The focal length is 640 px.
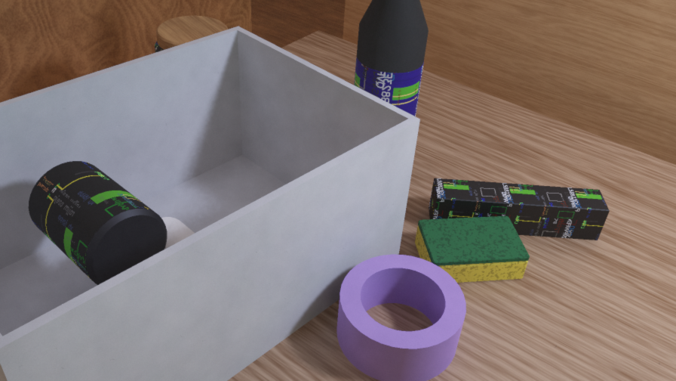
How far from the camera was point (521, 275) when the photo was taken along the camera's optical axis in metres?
0.664

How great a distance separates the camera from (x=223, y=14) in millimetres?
1179

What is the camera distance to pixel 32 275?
2.064 ft

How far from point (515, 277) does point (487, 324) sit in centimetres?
7.3

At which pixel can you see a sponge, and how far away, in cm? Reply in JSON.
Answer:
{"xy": [473, 248], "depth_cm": 65.4}

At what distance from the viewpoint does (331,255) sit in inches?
22.84

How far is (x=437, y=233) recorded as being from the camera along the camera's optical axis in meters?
0.669

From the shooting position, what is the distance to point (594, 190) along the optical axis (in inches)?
28.53

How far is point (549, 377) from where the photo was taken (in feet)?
1.877

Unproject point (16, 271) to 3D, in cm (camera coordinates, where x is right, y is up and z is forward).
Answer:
(-31.7, -7.9, 63.2)

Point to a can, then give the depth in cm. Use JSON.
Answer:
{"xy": [95, 220], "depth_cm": 50.8}

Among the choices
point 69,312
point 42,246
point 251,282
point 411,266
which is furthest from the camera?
point 42,246

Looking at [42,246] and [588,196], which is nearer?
[42,246]

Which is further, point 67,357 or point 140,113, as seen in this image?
point 140,113

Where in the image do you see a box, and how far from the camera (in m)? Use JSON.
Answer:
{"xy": [523, 206], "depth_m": 0.699}

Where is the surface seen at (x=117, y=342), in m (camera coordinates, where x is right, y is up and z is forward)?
(-0.146, -0.101, 0.427)

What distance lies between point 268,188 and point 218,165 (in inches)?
3.03

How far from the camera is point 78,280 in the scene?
0.628 metres

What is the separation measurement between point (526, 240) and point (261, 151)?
326 millimetres

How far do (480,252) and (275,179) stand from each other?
0.264m
